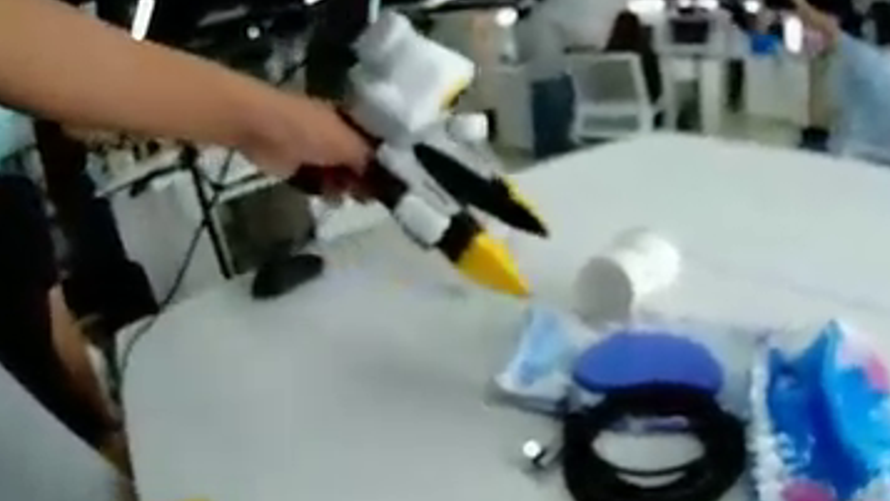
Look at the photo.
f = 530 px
The overall length of the white roll at x=639, y=262 works out to 99mm.
A grasp on the white roll at x=639, y=262 requires a jaw opening of about 50mm.
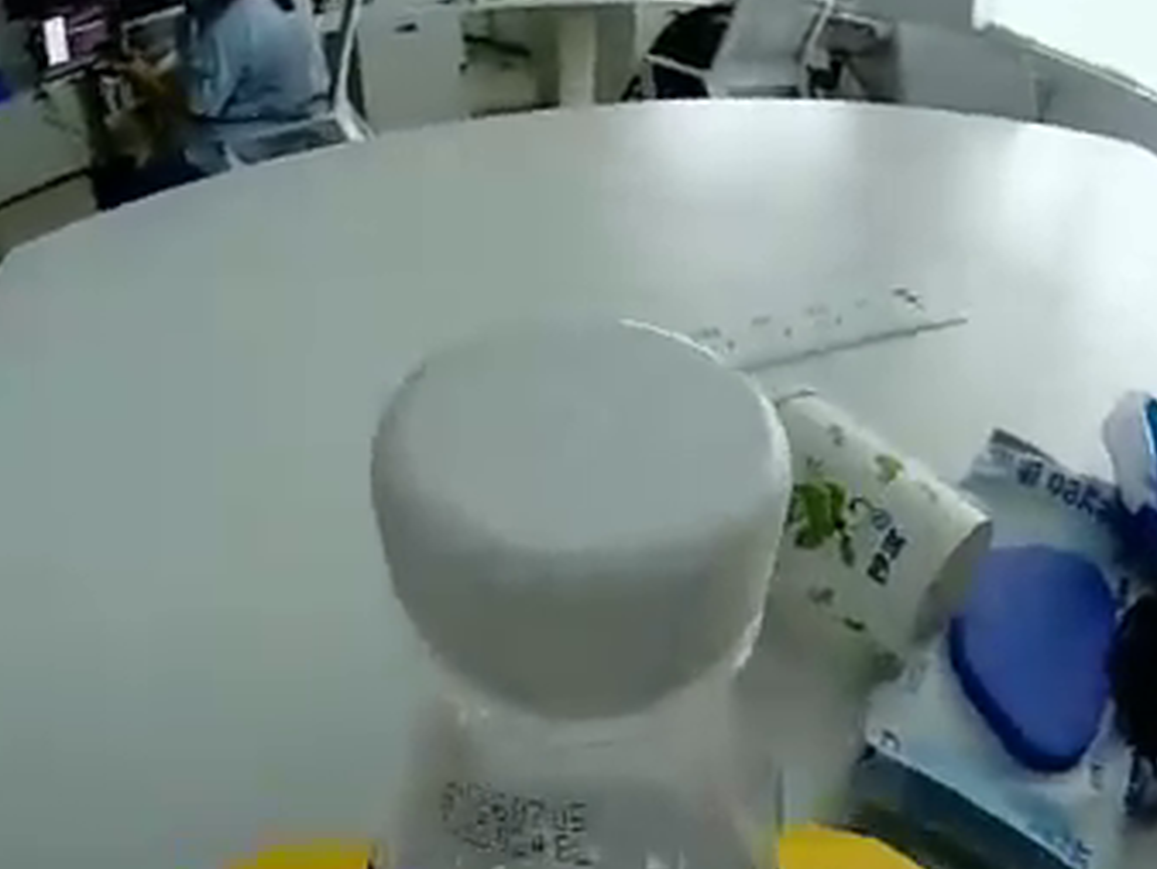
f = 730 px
A grasp on the white cap requires a jaw opening of about 34mm.
